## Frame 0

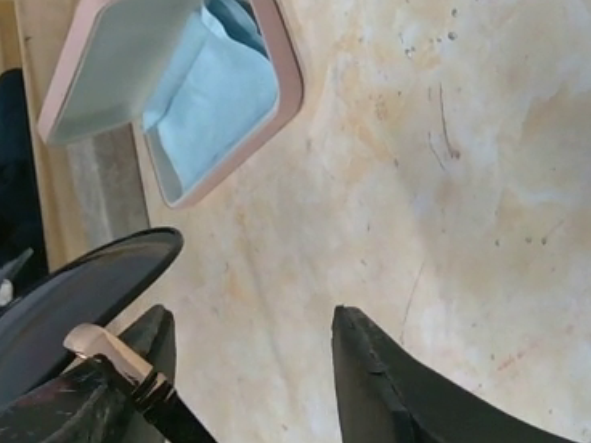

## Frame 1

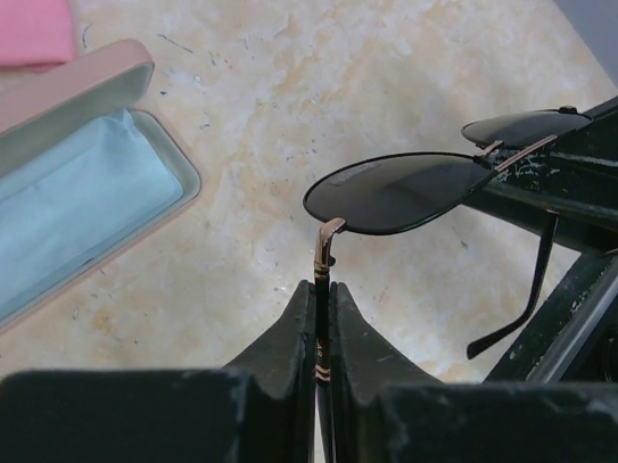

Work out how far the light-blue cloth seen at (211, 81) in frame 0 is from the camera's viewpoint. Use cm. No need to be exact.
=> Relative to the camera, the light-blue cloth seen at (211, 81) in frame 0 sits at a depth of 34 cm.
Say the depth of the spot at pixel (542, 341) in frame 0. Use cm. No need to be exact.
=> The spot at pixel (542, 341) in frame 0 is at a depth of 21 cm.
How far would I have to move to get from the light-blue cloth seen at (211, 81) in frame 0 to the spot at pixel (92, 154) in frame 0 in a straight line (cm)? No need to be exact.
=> The actual distance between the light-blue cloth seen at (211, 81) in frame 0 and the spot at pixel (92, 154) in frame 0 is close to 16 cm.
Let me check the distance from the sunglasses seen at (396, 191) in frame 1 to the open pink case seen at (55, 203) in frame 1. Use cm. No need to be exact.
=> Between the sunglasses seen at (396, 191) in frame 1 and the open pink case seen at (55, 203) in frame 1, the distance is 20 cm.
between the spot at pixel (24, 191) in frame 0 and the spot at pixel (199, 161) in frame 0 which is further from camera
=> In terms of distance to the camera, between the spot at pixel (24, 191) in frame 0 and the spot at pixel (199, 161) in frame 0 the larger belongs to the spot at pixel (24, 191) in frame 0.
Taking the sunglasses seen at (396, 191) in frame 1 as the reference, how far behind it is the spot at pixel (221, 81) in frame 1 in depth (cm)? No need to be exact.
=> Along the viewing axis, the spot at pixel (221, 81) in frame 1 lies beyond the sunglasses seen at (396, 191) in frame 1 by 17 cm.
